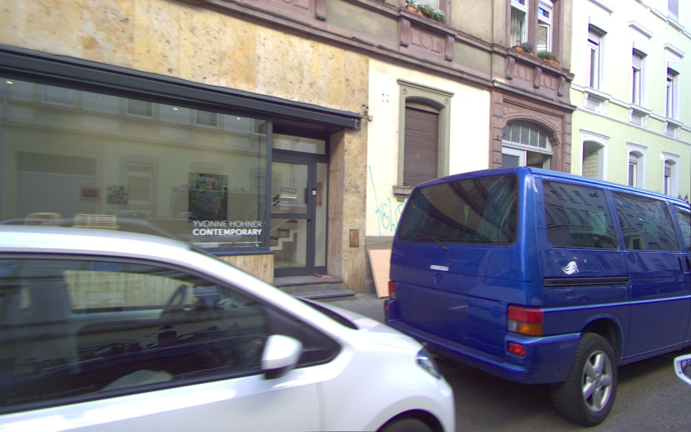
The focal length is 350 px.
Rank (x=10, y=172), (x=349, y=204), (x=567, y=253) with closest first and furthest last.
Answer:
(x=567, y=253) < (x=349, y=204) < (x=10, y=172)

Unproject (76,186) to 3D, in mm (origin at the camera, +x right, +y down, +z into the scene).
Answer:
(-6601, -755, 8606)

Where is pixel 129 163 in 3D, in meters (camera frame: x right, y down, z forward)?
(-5.65, -1.36, 9.14)

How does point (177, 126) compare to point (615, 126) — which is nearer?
point (177, 126)

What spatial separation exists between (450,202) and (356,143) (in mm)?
3490

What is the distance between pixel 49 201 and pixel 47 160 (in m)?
0.91

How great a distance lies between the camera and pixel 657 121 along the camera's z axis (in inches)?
507

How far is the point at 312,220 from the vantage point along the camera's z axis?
6733 millimetres

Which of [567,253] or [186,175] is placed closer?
[567,253]

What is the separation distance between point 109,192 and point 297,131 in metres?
5.64

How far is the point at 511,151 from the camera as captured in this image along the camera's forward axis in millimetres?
9004

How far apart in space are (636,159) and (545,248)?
1313 cm

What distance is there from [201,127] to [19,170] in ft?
13.4

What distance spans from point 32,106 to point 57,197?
6.70 feet

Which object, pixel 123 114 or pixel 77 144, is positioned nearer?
pixel 77 144

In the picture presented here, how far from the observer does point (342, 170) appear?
626cm

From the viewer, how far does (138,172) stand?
9.22 m

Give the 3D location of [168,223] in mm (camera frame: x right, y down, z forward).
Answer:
(-4876, 136, 9617)

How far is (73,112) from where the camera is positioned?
28.2 ft

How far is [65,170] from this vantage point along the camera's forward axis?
8.49 m

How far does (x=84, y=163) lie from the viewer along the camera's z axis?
868 centimetres

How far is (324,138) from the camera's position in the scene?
6.79 meters

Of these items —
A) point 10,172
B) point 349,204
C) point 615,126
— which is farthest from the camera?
point 615,126
